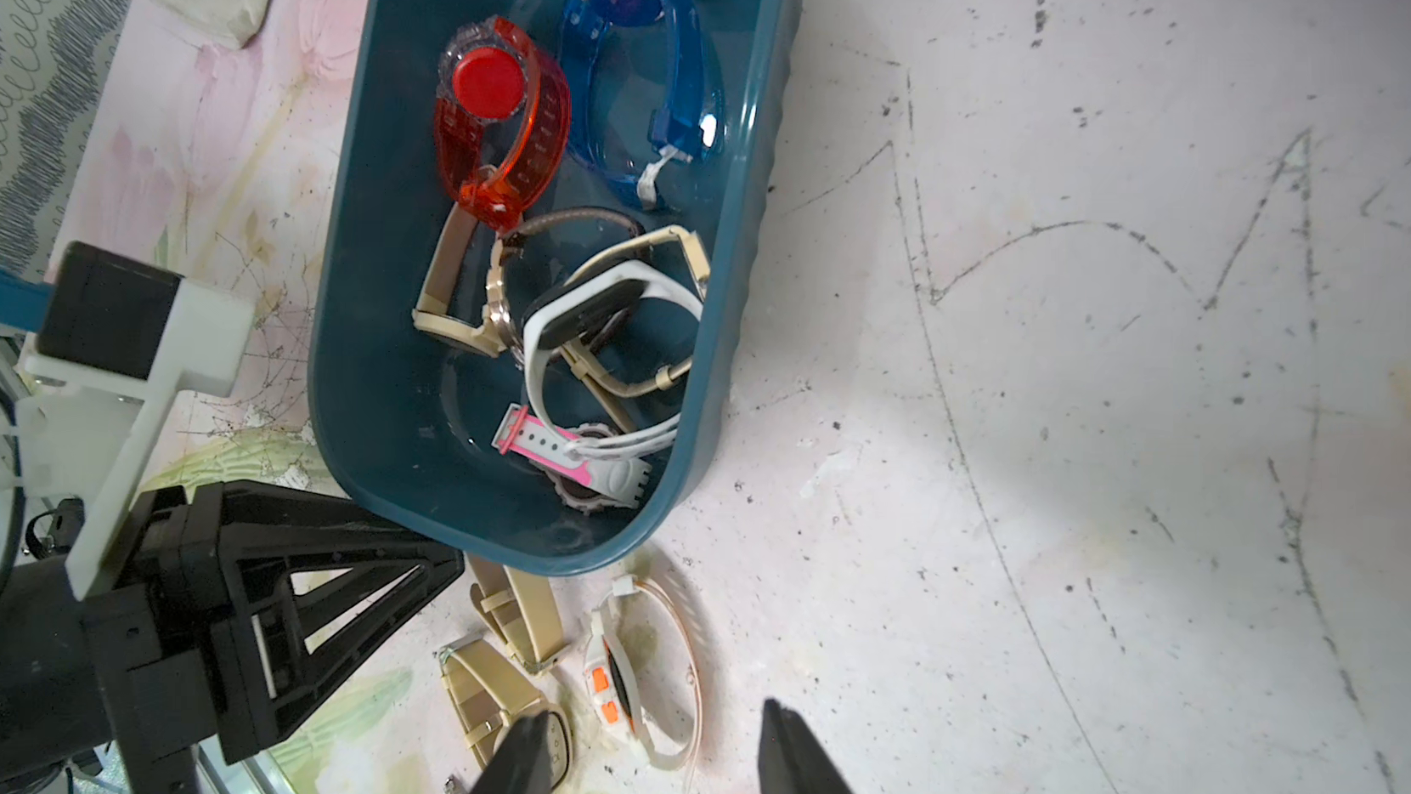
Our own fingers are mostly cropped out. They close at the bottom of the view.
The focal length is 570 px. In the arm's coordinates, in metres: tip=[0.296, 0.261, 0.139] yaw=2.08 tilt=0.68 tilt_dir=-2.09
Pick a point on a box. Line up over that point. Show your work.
Box: pixel (363, 185)
Spot straight below the gripper: (781, 607)
Gap right in the image ~ -0.152 m
Gap up in the image ~ 0.150 m
Image right, in the arm's axes = (cos(yaw), sin(yaw)) = (cos(2.08), sin(2.08)) = (-0.487, 0.873)
Image up, in the arm's axes = (-sin(yaw), cos(yaw)) = (-0.873, -0.487)
Move = gap right * image right + gap up * image up = -0.152 * (-0.487, 0.873) + 0.150 * (-0.873, -0.487) = (-0.057, -0.206) m
Goal = tip + move = (0.296, 0.261) + (-0.057, -0.206) = (0.239, 0.055) m
Distance to move = sqrt((-0.057)**2 + (-0.206)**2) = 0.214 m
Lined up before moving (within 0.02 m)? 0.214 >= 0.02, so no
